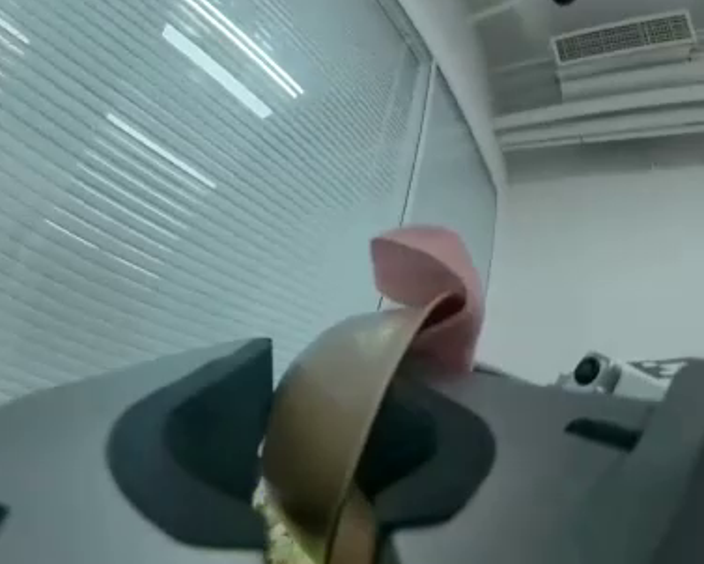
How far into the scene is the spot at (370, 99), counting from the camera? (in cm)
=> 68.3 centimetres.
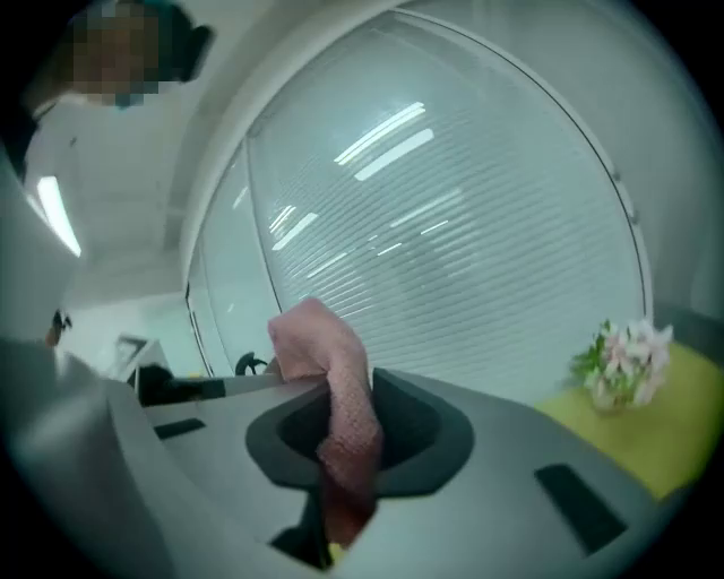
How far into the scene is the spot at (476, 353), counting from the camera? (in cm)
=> 34.2 centimetres.
